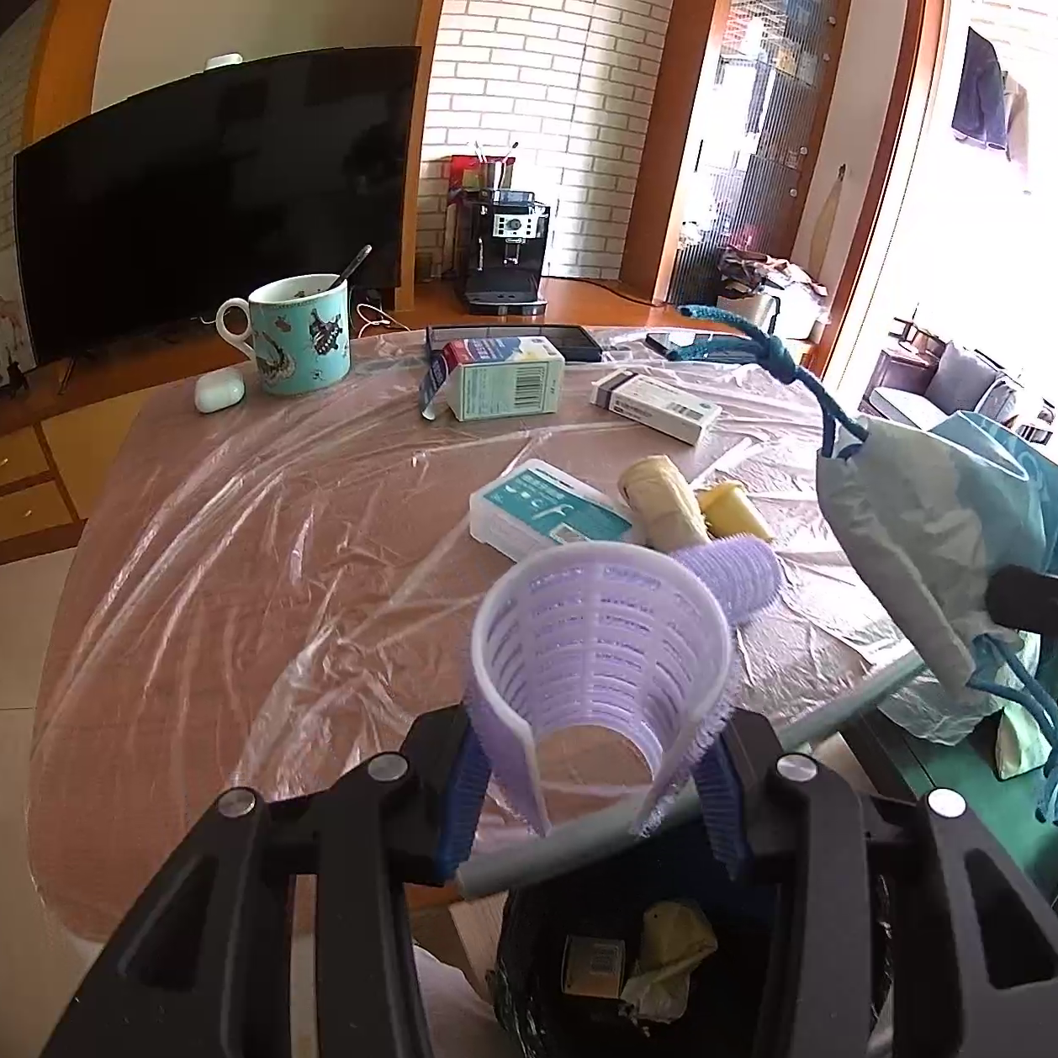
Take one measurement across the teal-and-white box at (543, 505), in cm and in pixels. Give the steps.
Real size ~ 7.1 cm
Edges: (468, 520), (604, 494)
Apparent size = sqrt((604 - 468)**2 + (520 - 494)**2) = 138 px
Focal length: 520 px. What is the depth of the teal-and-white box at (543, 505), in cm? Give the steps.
Distance from the camera = focal length * real size / apparent size = 520 * 7.1 / 138 = 26.8 cm
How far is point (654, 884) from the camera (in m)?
0.370
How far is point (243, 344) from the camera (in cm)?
33.6
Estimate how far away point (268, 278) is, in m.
1.075
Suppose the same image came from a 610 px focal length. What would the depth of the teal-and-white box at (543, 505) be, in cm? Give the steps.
Distance from the camera = focal length * real size / apparent size = 610 * 7.1 / 138 = 31.4 cm
